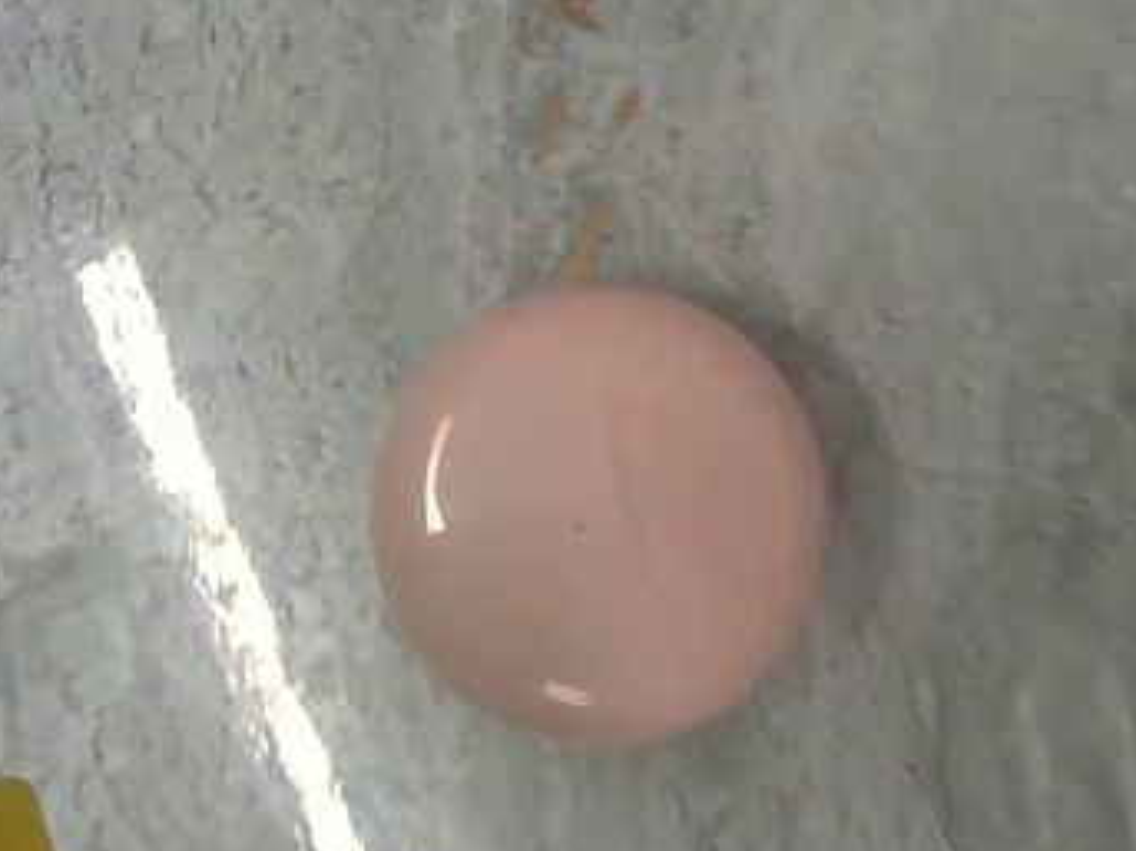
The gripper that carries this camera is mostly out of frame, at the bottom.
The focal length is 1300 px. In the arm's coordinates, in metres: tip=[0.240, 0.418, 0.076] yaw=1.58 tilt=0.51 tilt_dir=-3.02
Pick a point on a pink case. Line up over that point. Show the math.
Pink case: pixel (604, 508)
Spot straight below the gripper: (707, 700)
Error right in the image: about -0.010 m
Error up in the image: about 0.021 m
Image right, in the arm's axes = (cos(yaw), sin(yaw)) = (cos(1.58), sin(1.58)) = (-0.009, 1.000)
Image up, in the arm's axes = (-sin(yaw), cos(yaw)) = (-1.000, -0.009)
Move = error right * image right + error up * image up = -0.010 * (-0.009, 1.000) + 0.021 * (-1.000, -0.009) = (-0.021, -0.010) m
New position = tip + move = (0.240, 0.418) + (-0.021, -0.010) = (0.219, 0.408) m
Distance to move = sqrt((-0.021)^2 + (-0.010)^2) = 0.023 m
Lined up already (within 0.02 m)? 0.023 >= 0.02, so no
